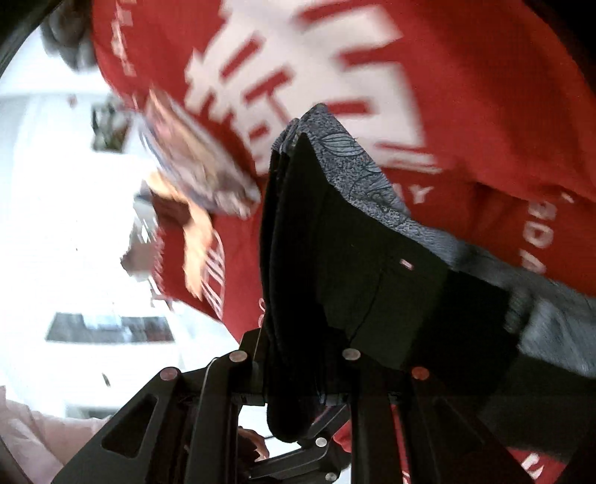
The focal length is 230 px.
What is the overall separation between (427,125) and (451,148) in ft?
0.113

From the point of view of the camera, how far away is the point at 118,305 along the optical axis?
2.543 meters

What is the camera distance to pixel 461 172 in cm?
21.5

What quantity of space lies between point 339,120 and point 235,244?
43.3 cm

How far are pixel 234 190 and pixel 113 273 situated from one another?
10.257ft

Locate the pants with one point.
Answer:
(357, 260)

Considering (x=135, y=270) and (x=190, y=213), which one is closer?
(x=190, y=213)

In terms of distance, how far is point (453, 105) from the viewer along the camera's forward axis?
12.7 cm

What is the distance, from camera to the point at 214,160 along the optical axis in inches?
16.90

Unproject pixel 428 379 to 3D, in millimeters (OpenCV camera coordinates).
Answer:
(47, 44, 61)

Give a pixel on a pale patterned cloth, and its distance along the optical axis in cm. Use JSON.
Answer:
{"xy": [197, 164], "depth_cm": 42.7}

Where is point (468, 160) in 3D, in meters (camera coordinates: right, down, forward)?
(0.178, -0.095, 0.167)

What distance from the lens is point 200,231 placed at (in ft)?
2.374

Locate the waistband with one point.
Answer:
[350,167]

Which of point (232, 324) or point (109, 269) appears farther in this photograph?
point (109, 269)

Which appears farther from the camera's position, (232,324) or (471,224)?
(232,324)

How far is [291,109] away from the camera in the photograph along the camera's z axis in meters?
0.258

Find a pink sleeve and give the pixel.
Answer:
(22, 439)

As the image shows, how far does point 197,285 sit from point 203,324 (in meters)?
1.804

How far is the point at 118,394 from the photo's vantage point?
6.255 feet

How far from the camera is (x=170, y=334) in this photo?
2824 mm
